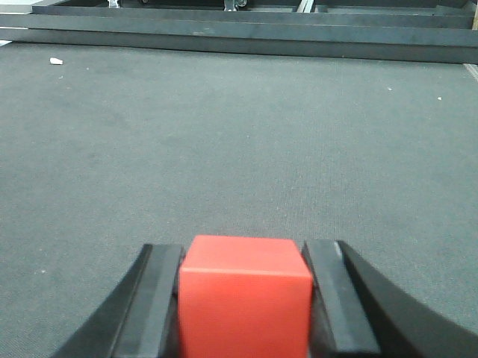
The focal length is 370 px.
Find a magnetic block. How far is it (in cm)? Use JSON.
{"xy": [246, 286], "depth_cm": 9.9}
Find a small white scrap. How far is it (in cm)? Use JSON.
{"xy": [55, 61], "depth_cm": 93.6}
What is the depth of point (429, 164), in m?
0.545
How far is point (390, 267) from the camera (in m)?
0.396
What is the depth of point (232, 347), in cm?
10.2
